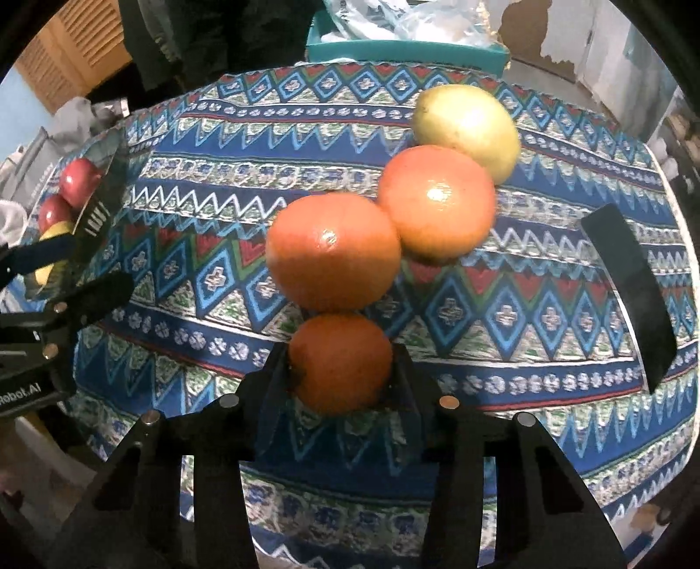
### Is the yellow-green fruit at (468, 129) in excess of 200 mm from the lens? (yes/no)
No.

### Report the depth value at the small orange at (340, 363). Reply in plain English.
Seen from the camera, the small orange at (340, 363) lies at a depth of 97 mm.

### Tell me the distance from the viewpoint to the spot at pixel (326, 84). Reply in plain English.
The spot at pixel (326, 84) is at a depth of 211 mm.

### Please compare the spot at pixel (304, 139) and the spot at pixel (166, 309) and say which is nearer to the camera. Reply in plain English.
The nearer to the camera, of the spot at pixel (304, 139) and the spot at pixel (166, 309), is the spot at pixel (166, 309).

